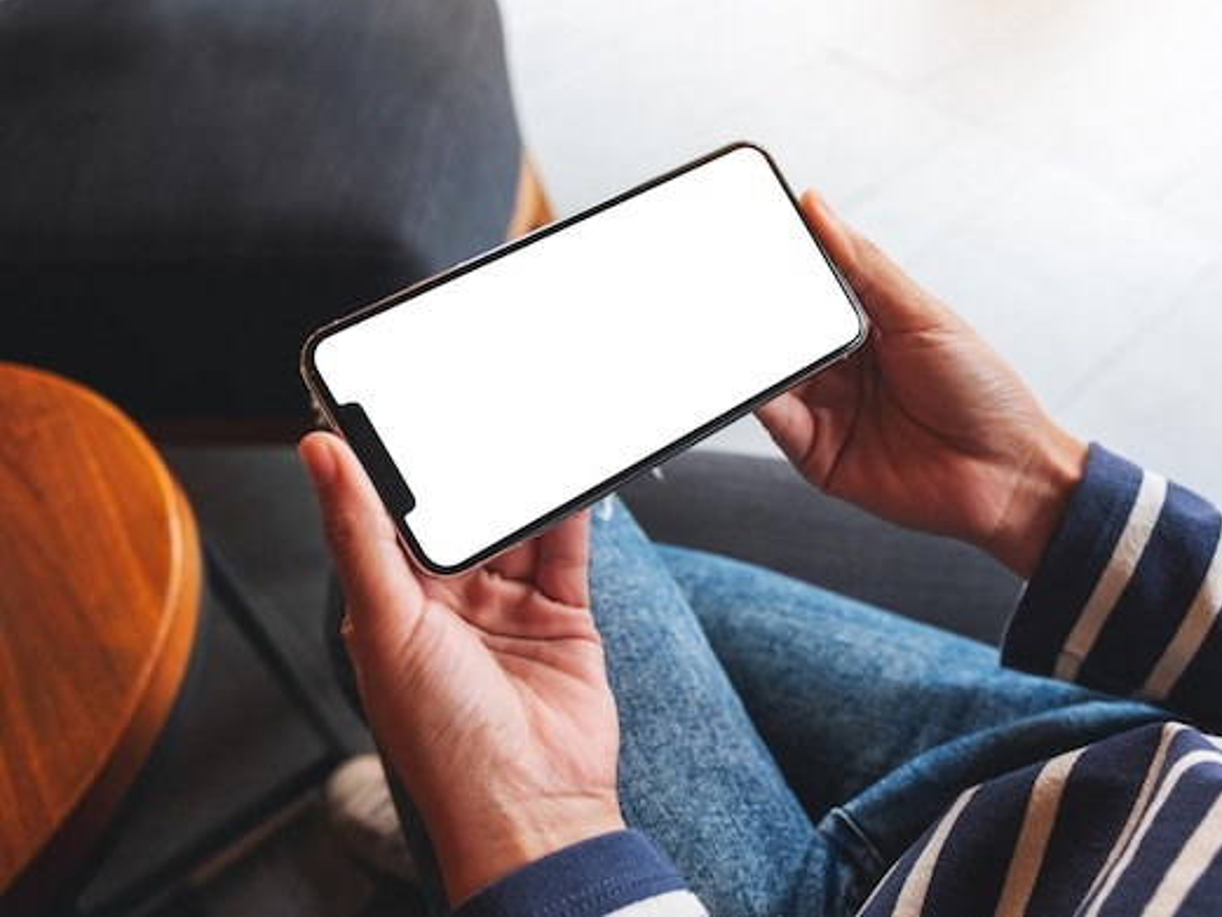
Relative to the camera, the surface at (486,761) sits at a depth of 36.0 cm.
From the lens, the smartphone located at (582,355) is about 42.0 cm away.
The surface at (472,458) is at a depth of 40.2 cm.
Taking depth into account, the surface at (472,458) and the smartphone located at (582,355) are 4.4 cm apart.
